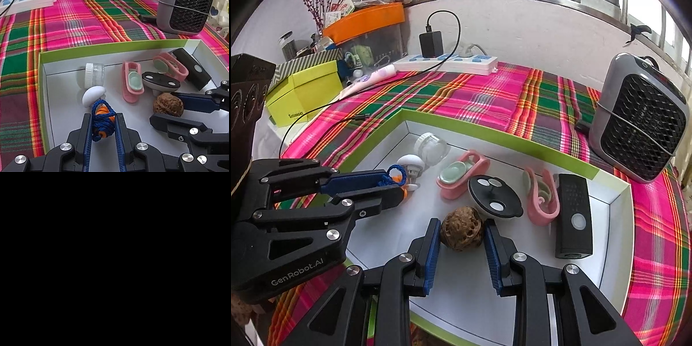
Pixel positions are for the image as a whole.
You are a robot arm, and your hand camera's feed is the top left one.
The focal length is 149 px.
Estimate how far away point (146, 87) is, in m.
0.17
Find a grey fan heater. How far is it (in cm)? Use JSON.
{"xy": [185, 4], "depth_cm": 20.9}
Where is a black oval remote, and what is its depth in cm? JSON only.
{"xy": [161, 81], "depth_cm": 15.1}
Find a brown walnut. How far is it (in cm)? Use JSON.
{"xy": [168, 107], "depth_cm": 13.2}
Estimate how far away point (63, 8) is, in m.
0.29
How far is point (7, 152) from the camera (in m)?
0.11
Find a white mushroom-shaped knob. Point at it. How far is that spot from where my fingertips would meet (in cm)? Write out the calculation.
Where the fingertips would meet: pixel (102, 118), depth ≈ 13.1 cm
White mushroom-shaped knob: pixel (93, 96), depth ≈ 13.0 cm
Forward = object depth − fingertip depth = 13.0 − 13.1 = -0.1 cm
Right of the fingertips ≈ -0.8 cm
Down from the fingertips ≈ -2.1 cm
Distance = √(forward² + right² + down²) = √((-0.1)² + (-0.8)² + (-2.1)²) = 2.2 cm
